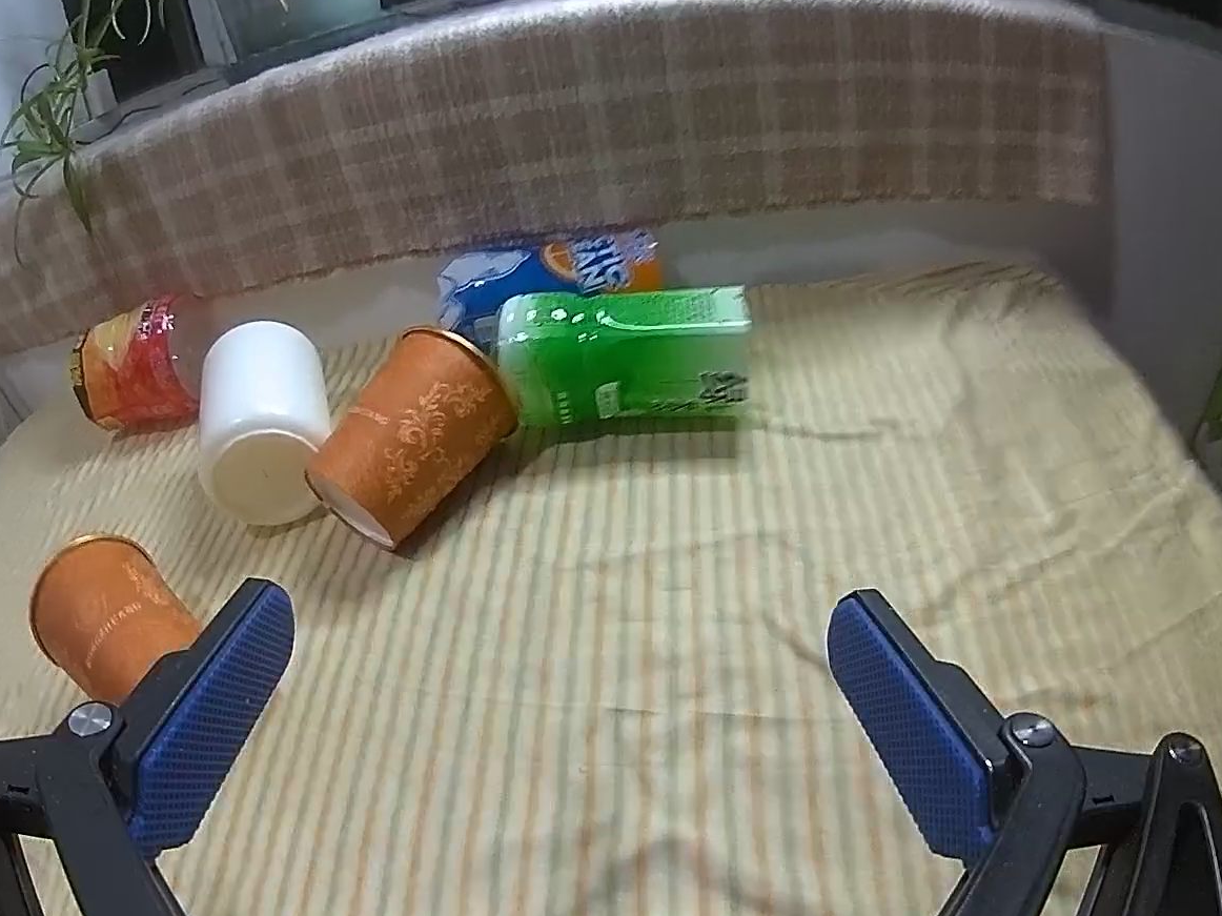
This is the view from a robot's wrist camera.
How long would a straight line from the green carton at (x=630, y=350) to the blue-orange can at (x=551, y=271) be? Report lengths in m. In the real scene, the green carton at (x=630, y=350) and the blue-orange can at (x=551, y=271) are separated by 0.084 meters, point to point.
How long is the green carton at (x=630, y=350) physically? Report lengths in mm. The object referred to as the green carton at (x=630, y=350) is roughly 115 millimeters long.
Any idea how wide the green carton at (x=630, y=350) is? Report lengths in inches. The span of the green carton at (x=630, y=350) from edge to edge is 2.4 inches.
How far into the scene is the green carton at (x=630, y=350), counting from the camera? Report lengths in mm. The depth of the green carton at (x=630, y=350) is 292 millimeters.
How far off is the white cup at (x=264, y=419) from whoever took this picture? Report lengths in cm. In this image, the depth of the white cup at (x=264, y=419) is roughly 27.5 centimeters.
